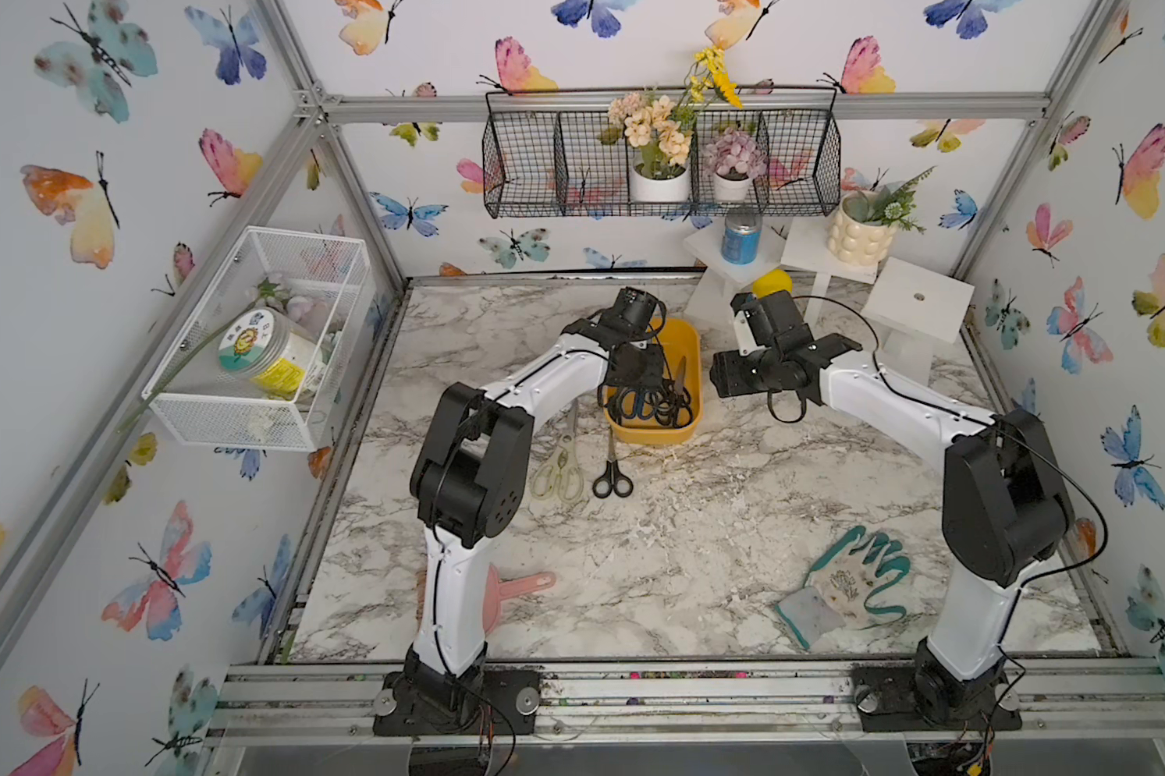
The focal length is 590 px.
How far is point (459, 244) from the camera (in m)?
1.219
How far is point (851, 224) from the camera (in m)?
0.887
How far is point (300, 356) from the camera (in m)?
0.670
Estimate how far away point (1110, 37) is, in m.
0.851
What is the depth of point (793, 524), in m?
0.907
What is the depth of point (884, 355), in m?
1.092
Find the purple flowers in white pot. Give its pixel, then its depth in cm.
(733, 158), 89.7 cm
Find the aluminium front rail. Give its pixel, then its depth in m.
(1108, 700), 0.766 m
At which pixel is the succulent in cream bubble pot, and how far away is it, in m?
(864, 225), 0.879 m
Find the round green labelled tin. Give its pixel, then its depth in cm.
(276, 352), 64.4 cm
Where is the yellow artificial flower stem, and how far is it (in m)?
(711, 72), 0.833 m
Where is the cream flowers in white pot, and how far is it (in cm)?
(658, 134), 82.3 cm
